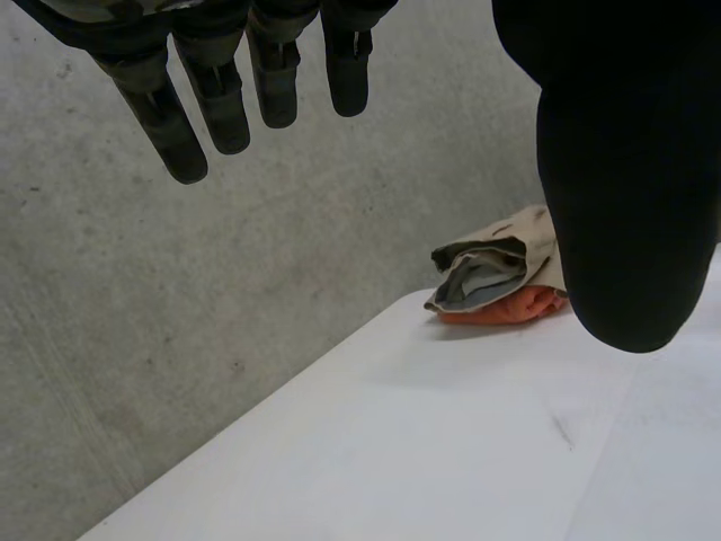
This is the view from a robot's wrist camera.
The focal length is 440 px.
Compared to the surface at (291,194), how much farther from the lens is the surface at (453,82)?
1: 20 cm
2: 92 cm
3: 195 cm
4: 43 cm
4
Give me the depth of the surface at (316,479).
1: 46 cm
2: 22 cm
1
What's the camera depth reading for the surface at (534,284)?
1: 113 cm
2: 56 cm
3: 228 cm
2
Estimate the distance that separates the surface at (291,194) and the surface at (316,479).
1: 32 cm
2: 20 cm
3: 54 cm
4: 89 cm
3
